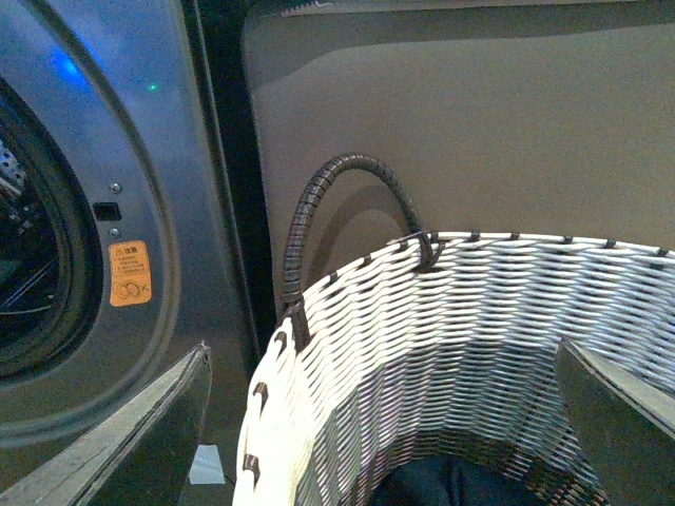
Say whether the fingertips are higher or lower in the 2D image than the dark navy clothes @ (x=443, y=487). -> higher
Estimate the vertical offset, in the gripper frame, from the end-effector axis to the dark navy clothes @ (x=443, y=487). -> down 38.7 cm
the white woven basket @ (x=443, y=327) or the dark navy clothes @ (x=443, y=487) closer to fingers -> white woven basket
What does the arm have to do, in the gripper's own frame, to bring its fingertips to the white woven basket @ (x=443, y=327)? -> right 8.9 cm / down 18.2 cm / forward 23.1 cm
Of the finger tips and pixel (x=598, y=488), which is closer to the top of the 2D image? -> the finger tips
